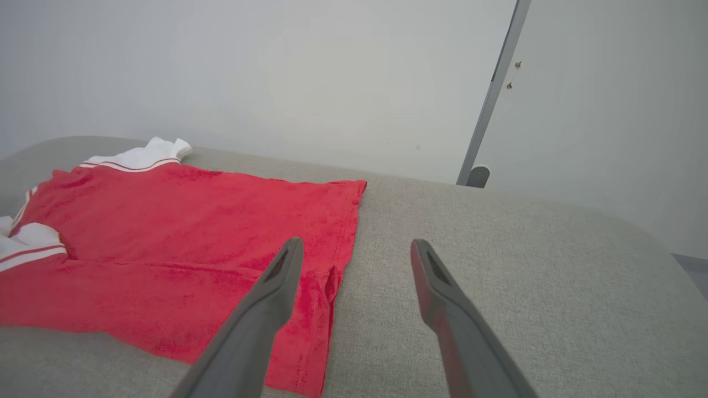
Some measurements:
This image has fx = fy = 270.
Depth-wise, the spot at pixel x=197, y=100 exceeds the spot at pixel x=399, y=178 by 216 millimetres.
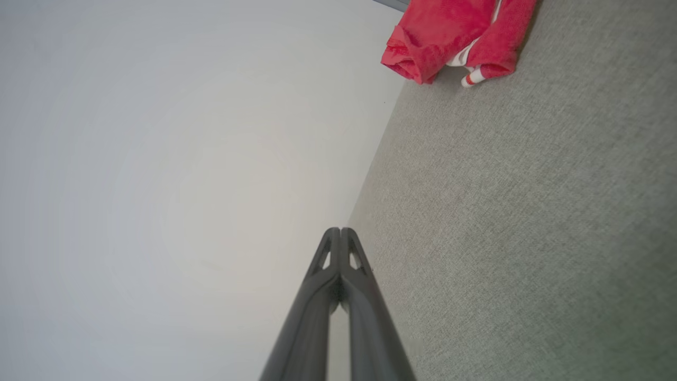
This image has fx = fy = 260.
Depth-wise, the spot at pixel x=152, y=19 exceeds the spot at pixel x=576, y=262 by 309 millimetres.
